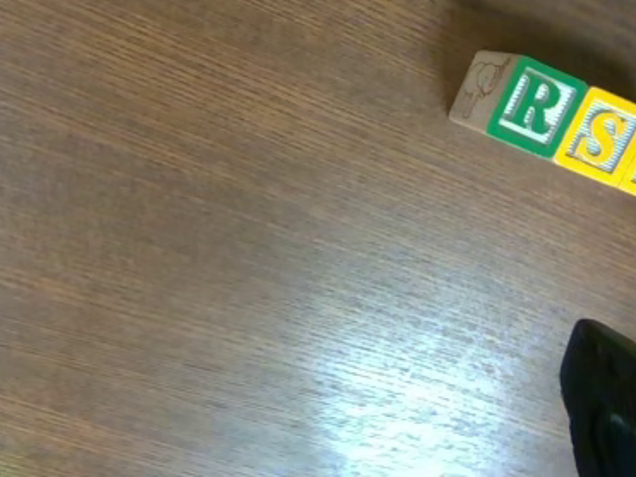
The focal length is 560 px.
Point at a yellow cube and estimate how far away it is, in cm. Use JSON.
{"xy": [609, 126], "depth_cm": 20.4}
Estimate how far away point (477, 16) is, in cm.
21.9
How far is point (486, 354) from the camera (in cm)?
26.1
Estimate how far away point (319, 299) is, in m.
0.244
